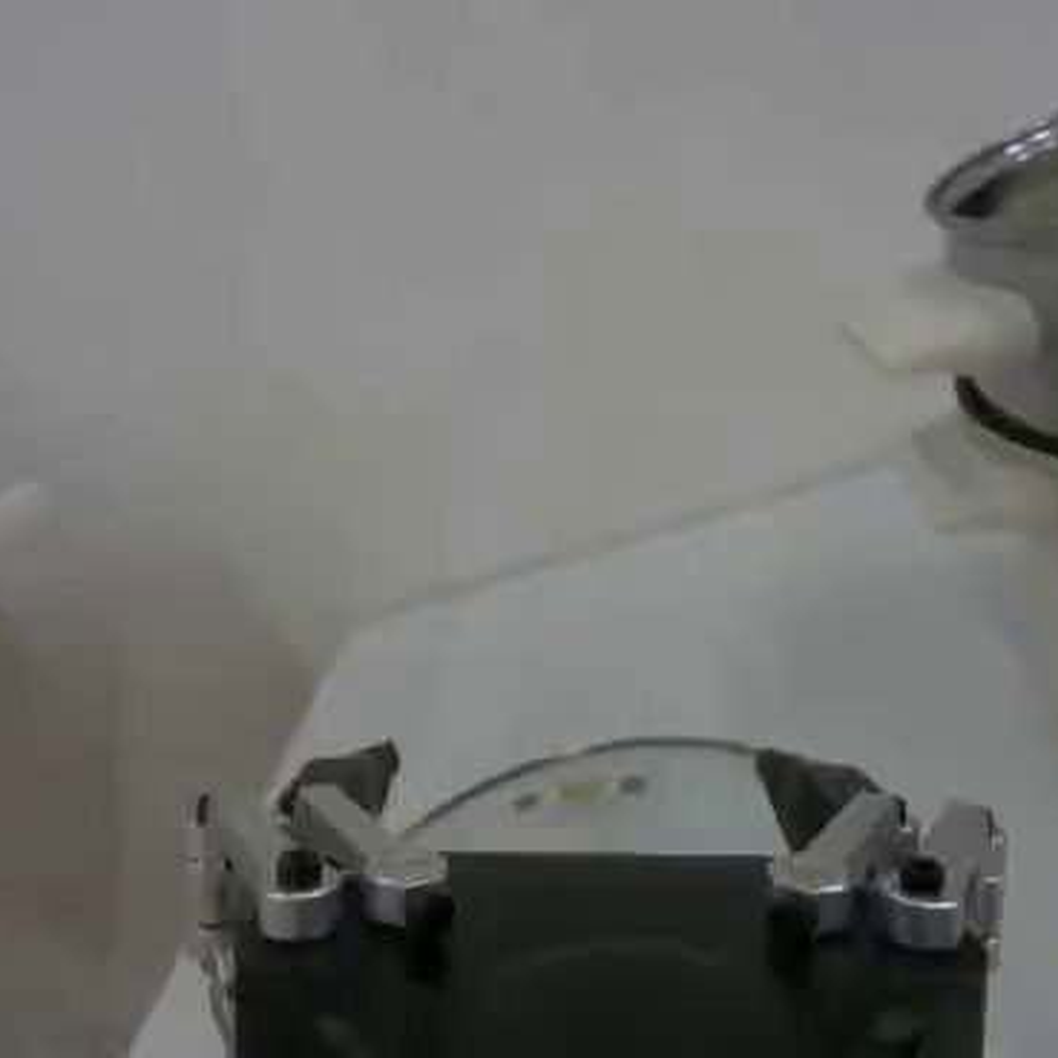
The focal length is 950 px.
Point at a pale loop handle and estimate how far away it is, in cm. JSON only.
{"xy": [950, 326], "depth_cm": 29.0}
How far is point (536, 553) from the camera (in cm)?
74.4
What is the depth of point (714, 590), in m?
0.610
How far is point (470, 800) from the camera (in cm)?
49.2
